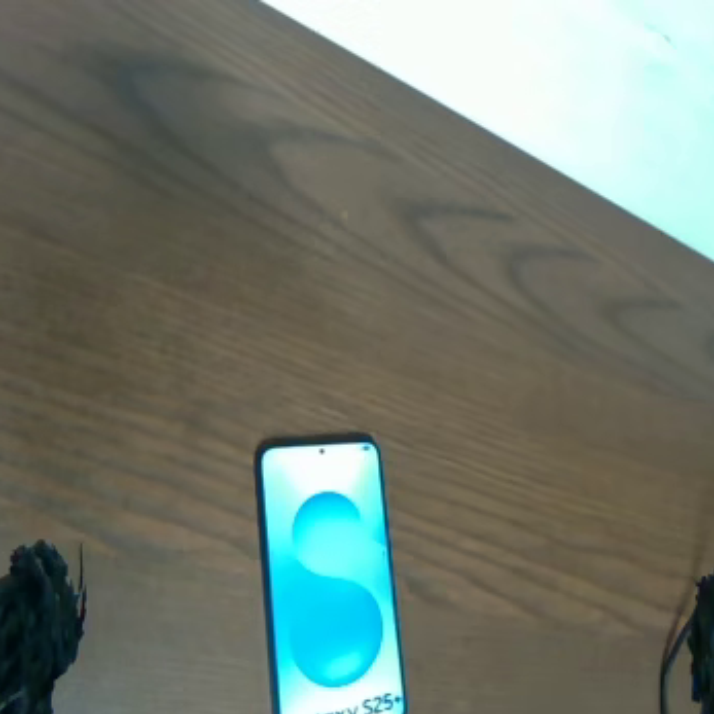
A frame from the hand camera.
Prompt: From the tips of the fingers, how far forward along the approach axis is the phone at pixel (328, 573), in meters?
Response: Approximately 0.208 m

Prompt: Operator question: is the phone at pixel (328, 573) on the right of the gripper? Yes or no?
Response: No

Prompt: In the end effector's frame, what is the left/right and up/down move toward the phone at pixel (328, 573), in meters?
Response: Left 0.031 m, then down 0.187 m

